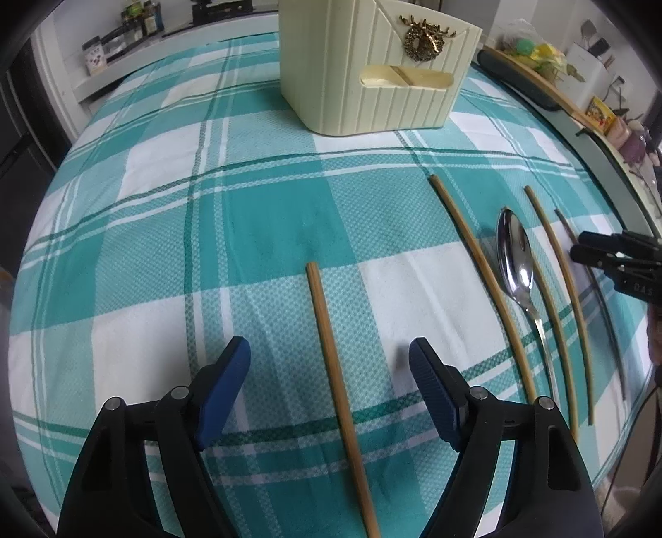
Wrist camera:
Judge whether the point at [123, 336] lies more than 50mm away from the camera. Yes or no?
yes

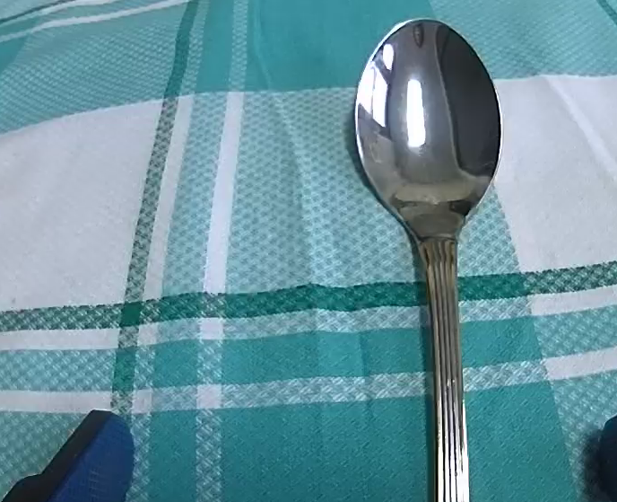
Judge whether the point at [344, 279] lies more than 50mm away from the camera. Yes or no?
yes

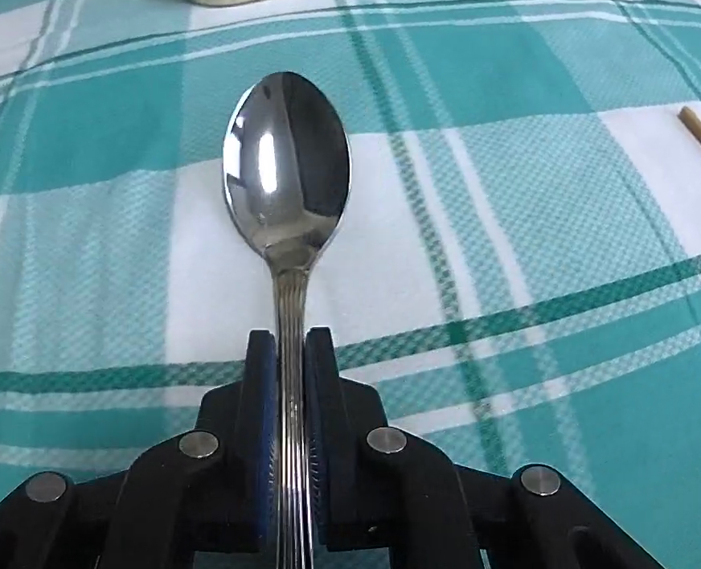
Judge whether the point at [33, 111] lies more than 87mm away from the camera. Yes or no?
yes

